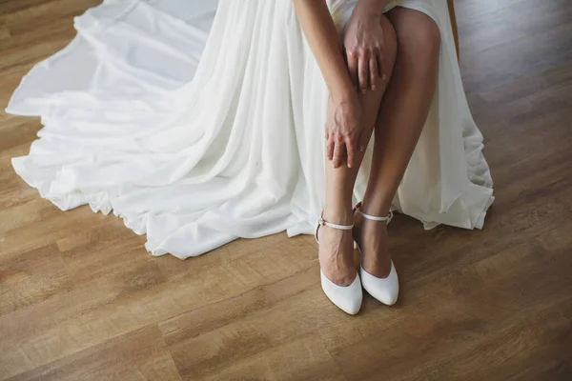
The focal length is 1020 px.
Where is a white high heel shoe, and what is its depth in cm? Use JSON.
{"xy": [379, 284], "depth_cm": 207.8}
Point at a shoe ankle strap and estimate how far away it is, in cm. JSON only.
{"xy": [374, 216], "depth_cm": 209.9}
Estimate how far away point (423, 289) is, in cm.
210.2
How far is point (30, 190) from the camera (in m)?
2.44
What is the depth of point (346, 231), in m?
2.09
